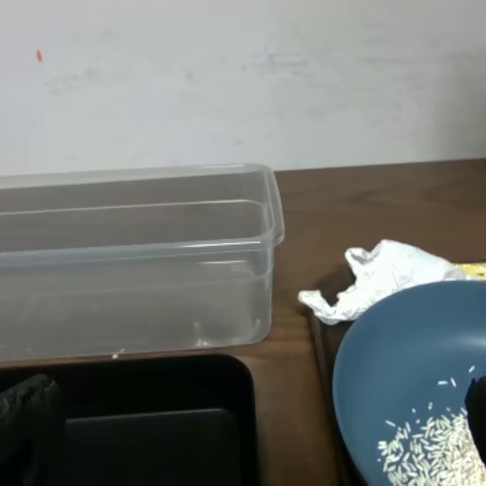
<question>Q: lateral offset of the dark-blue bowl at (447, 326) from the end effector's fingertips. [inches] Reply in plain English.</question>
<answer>For the fingers to line up with the dark-blue bowl at (447, 326), the hand should shift 5.1 inches to the right.</answer>
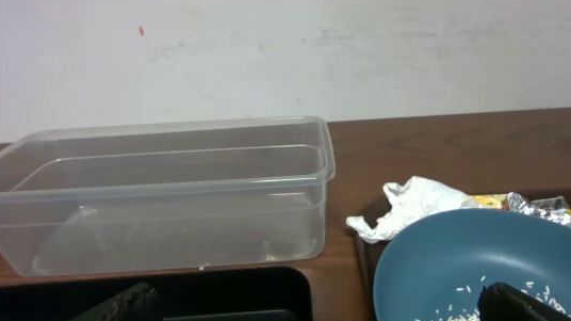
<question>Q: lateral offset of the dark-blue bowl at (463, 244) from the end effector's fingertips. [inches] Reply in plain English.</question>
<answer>For the fingers to line up with the dark-blue bowl at (463, 244), the hand should shift 5.1 inches to the right.</answer>
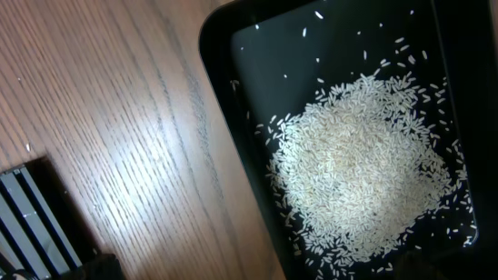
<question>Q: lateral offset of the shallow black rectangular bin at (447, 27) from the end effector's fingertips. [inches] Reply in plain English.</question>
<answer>For the fingers to line up with the shallow black rectangular bin at (447, 27), the hand should shift 5.7 inches to the right.</answer>
